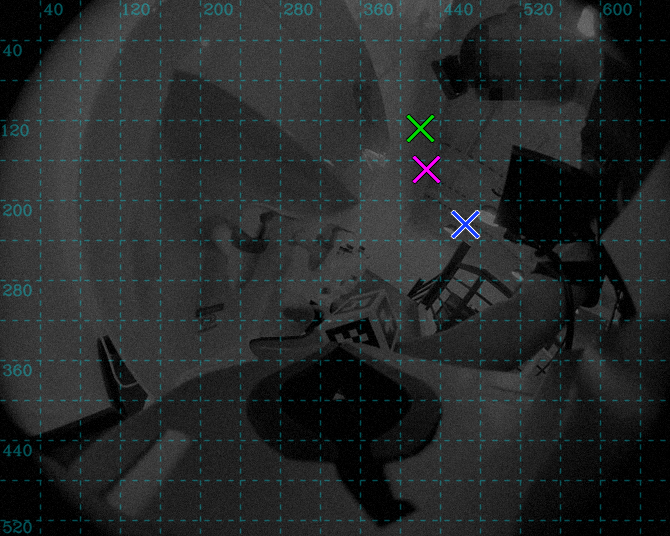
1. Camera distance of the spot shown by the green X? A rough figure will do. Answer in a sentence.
It's 1.3 m away.
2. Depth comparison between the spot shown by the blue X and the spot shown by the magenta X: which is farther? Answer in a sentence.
The spot shown by the blue X is further away.
